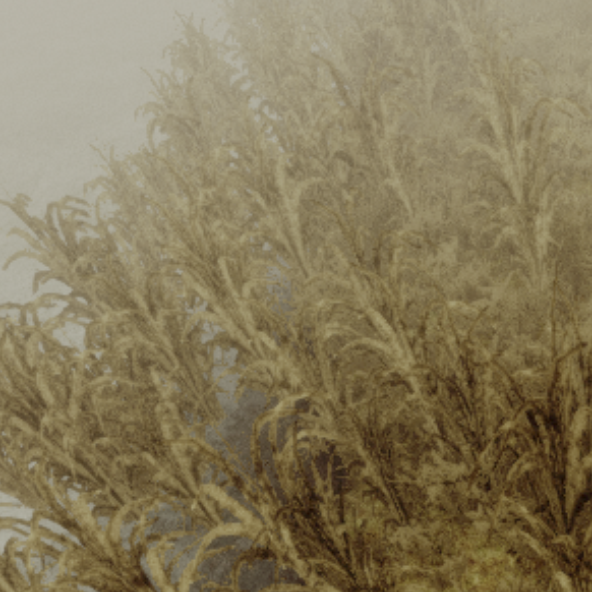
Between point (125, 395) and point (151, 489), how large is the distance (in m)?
0.96

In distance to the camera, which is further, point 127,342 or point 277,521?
point 127,342

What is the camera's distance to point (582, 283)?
545 cm

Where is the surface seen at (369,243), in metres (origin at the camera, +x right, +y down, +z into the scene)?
(0.81, -0.52, 6.98)

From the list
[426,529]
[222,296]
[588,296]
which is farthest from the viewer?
[588,296]

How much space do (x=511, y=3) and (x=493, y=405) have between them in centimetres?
961

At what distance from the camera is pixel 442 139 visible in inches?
316

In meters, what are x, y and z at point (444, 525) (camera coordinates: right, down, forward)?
(1.02, 1.58, 4.21)

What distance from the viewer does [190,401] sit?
5.77 metres

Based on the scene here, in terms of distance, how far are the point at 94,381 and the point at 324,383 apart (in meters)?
1.65

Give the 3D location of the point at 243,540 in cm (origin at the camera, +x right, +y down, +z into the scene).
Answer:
(-38, 186, 479)

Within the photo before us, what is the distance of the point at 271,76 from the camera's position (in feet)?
32.0

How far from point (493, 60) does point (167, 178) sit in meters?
4.22

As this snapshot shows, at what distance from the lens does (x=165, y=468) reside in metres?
4.49

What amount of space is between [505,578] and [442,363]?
1.40 metres

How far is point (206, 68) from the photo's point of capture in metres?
11.2

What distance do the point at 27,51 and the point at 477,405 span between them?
29.9m

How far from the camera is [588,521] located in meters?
3.82

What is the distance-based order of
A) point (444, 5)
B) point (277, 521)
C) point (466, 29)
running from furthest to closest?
point (444, 5)
point (466, 29)
point (277, 521)

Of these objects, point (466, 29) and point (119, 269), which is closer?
point (119, 269)

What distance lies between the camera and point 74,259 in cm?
669

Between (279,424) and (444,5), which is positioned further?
(444,5)
